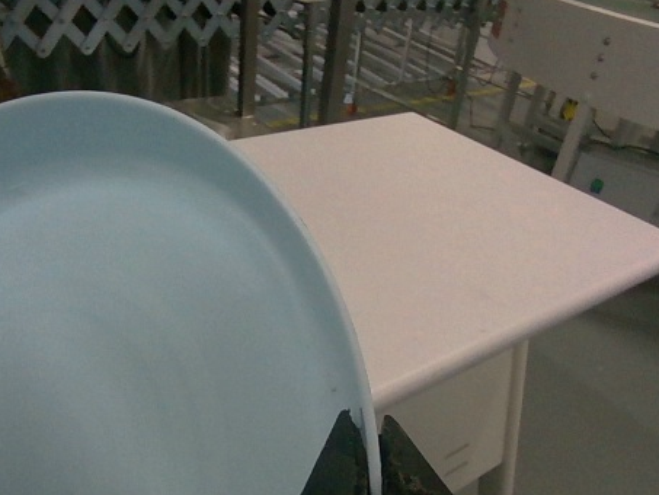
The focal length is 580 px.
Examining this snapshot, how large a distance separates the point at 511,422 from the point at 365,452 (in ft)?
2.89

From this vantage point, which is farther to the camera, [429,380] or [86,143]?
[429,380]

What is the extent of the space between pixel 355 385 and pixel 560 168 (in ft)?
6.11

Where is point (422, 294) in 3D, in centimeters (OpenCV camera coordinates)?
(9.2, 4.8, 58.8)

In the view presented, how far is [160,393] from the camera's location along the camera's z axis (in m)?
0.12

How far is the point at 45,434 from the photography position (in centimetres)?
12.7

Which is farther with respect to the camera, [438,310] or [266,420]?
[438,310]

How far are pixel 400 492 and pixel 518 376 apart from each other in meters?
0.84

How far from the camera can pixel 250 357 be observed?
0.12 m

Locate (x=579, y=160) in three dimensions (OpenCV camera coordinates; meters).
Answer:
(0.737, -0.253, 1.779)

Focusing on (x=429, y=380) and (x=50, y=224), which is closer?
(x=50, y=224)

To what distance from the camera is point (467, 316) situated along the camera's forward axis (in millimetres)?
561

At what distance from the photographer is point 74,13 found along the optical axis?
5.067ft

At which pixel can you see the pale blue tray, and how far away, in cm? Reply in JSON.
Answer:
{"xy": [70, 376], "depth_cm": 13.1}

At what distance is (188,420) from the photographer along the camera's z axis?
119 millimetres

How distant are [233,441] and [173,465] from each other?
0.048ft

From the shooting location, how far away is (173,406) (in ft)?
0.40

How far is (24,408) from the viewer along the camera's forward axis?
131 millimetres
